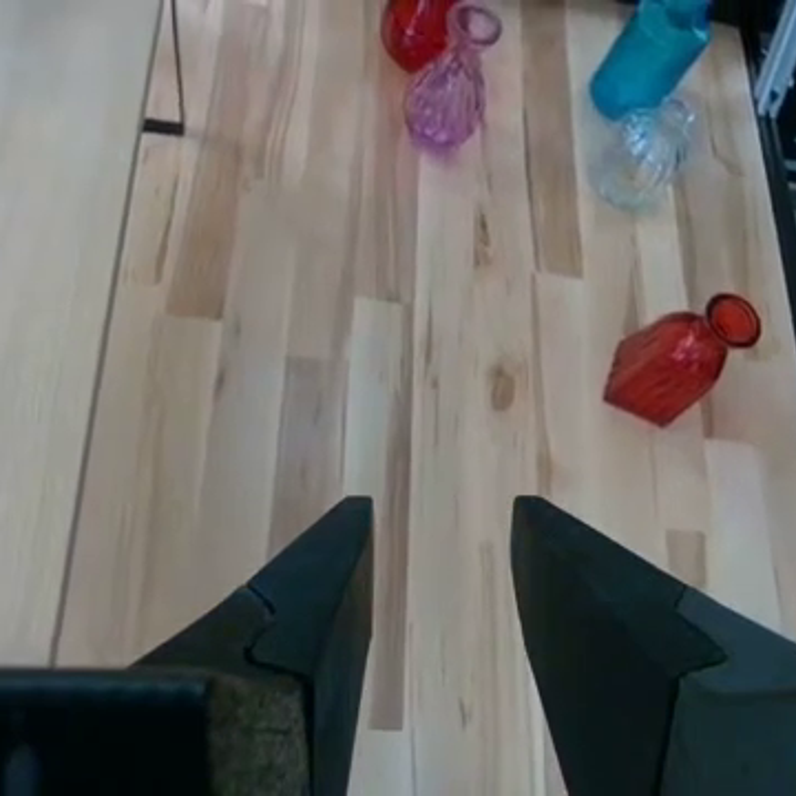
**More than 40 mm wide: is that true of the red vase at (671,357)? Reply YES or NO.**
YES

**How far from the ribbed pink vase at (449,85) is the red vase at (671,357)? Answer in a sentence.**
The real-world distance between the red vase at (671,357) and the ribbed pink vase at (449,85) is approximately 247 mm.

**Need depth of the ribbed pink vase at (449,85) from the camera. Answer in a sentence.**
The camera is separated from the ribbed pink vase at (449,85) by 512 mm.

